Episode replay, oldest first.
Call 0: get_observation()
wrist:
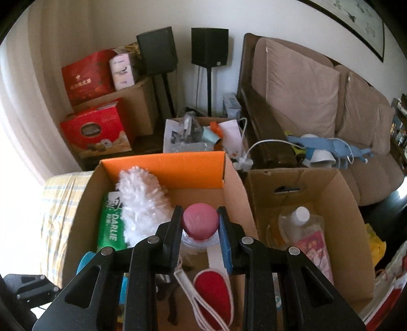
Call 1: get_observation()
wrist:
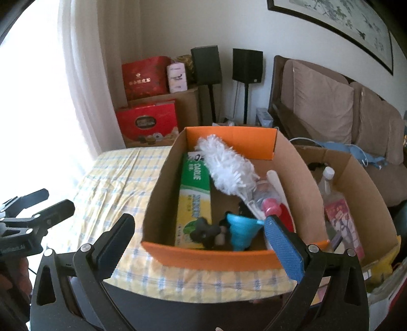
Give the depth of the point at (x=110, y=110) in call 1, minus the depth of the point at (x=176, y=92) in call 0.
-29.5 centimetres
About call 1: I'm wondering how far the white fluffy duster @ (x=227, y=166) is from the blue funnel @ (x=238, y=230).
about 11.8 centimetres
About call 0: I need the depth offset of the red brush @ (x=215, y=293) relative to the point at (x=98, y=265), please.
about 11.2 centimetres
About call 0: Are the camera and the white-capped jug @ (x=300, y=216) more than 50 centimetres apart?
no
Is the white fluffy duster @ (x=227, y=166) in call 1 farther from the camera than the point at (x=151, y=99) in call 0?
no
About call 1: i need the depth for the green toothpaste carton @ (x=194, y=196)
about 27.0 centimetres
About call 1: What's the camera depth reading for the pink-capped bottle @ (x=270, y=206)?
about 21.4 centimetres
